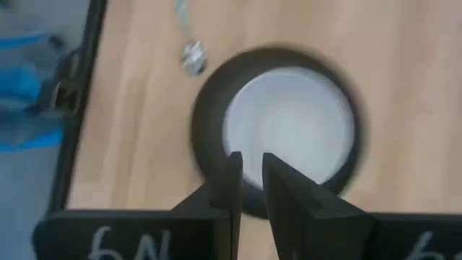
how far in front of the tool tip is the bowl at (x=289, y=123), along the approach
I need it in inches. about 8.6in
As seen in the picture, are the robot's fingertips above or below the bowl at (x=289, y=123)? below
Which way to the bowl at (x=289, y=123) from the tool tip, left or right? right
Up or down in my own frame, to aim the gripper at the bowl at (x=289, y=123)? down
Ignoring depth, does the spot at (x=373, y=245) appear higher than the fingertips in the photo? no
